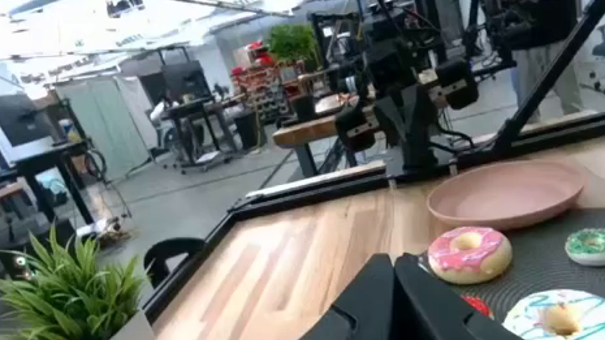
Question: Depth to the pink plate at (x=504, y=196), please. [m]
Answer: 0.578

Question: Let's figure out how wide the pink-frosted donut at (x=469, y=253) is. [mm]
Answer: 80

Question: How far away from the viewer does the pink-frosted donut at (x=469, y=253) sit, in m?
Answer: 0.418

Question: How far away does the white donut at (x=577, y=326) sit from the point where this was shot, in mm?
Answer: 291

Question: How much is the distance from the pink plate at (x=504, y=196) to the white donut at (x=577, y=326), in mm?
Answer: 308

